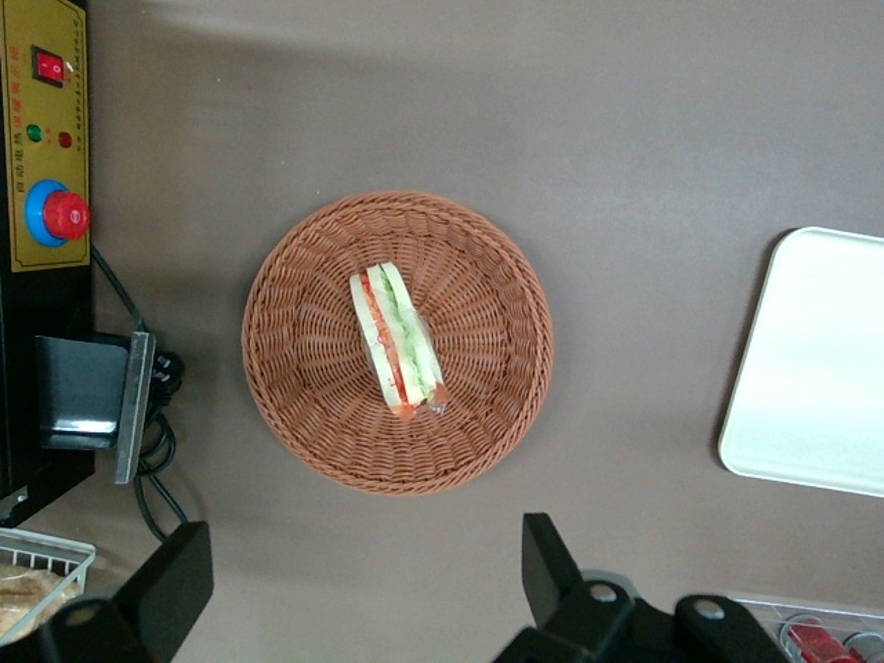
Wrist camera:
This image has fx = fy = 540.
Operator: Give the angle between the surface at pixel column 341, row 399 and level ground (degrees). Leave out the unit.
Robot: 2
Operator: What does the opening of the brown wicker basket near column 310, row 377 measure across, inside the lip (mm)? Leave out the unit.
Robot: 273
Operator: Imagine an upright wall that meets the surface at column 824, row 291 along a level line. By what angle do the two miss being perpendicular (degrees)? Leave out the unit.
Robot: 1
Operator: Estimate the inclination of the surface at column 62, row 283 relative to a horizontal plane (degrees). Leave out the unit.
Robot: 86
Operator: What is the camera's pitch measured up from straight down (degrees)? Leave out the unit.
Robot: 11
